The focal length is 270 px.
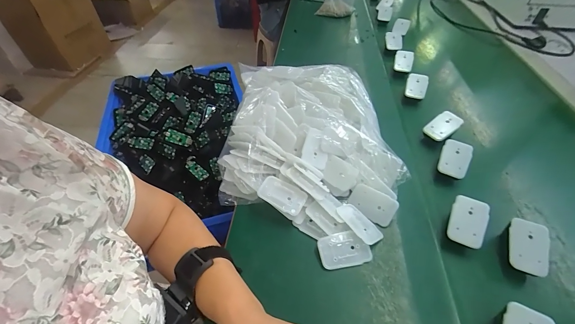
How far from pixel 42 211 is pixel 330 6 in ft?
3.149

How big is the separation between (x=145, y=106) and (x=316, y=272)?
0.665 meters

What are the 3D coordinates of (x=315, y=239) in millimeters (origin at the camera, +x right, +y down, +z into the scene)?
(41, 112, 391)

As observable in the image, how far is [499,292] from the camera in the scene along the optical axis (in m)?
0.345

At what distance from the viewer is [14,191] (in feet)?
0.512

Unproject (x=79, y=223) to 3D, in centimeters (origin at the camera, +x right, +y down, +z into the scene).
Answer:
(-13.8, 4.0, 18.0)

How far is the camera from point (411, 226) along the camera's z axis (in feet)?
1.386

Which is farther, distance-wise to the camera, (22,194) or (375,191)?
(375,191)

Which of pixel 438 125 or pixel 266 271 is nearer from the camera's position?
pixel 266 271

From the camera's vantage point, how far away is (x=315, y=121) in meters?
0.469

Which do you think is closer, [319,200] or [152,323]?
[152,323]

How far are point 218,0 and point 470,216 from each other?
8.195 ft

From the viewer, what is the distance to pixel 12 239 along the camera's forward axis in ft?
0.496

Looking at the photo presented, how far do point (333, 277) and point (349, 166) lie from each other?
169 mm

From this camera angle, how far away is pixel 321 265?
36.9cm

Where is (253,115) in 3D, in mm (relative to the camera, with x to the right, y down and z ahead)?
(-61, -83, 483)

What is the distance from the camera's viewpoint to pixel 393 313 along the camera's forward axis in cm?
32.4

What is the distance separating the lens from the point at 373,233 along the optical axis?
38.7 cm

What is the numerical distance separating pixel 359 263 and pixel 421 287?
0.080 m

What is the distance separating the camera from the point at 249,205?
1.424 feet

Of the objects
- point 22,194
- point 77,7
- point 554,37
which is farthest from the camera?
point 77,7

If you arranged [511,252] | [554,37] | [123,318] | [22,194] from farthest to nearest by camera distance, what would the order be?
1. [554,37]
2. [511,252]
3. [123,318]
4. [22,194]

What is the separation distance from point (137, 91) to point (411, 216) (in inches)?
32.06
